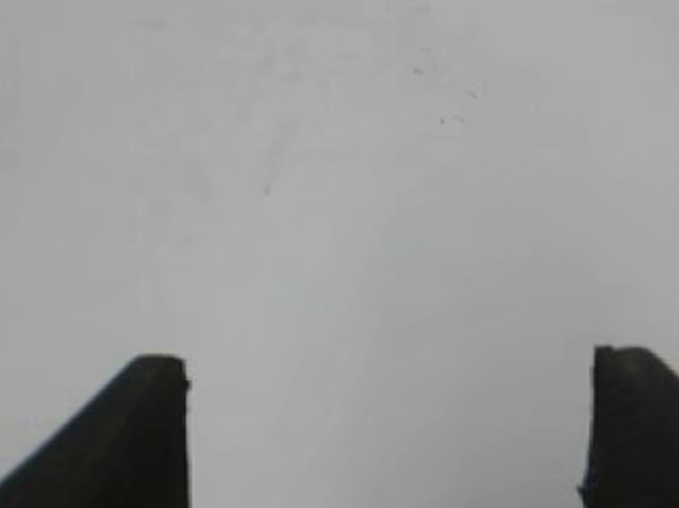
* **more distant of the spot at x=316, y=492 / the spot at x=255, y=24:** The spot at x=255, y=24.
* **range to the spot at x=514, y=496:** 36.1 cm.
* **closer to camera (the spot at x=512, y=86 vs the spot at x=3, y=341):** The spot at x=3, y=341.
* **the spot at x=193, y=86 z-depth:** 47.1 cm.
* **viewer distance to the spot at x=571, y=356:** 39.1 cm.
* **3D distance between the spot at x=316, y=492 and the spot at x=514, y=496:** 6.9 cm.
